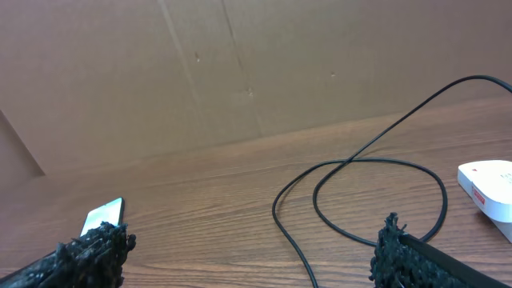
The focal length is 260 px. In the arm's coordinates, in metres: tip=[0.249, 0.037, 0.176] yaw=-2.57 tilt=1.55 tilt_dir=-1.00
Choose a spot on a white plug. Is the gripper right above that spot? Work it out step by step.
White plug: at (484, 176)
Where the gripper would land: below the image
Gap right in the image ≈ 0.229 m
Gap up in the image ≈ 0.180 m
Image right, in the arm's axes = (cos(yaw), sin(yaw)) = (cos(-2.57), sin(-2.57)) = (-0.841, -0.541)
Image up, in the arm's axes = (-sin(yaw), cos(yaw)) = (0.541, -0.841)
Move = gap right × image right + gap up × image up = 0.229 × (-0.841, -0.541) + 0.180 × (0.541, -0.841) = (-0.095, -0.275) m
Goal = tip + move = (0.249, 0.037) + (-0.095, -0.275) = (0.154, -0.238) m
Length of the move = √((-0.095)² + (-0.275)²) = 0.291 m
Lined up (within 0.02 m)? 0.291 ≥ 0.02, so no
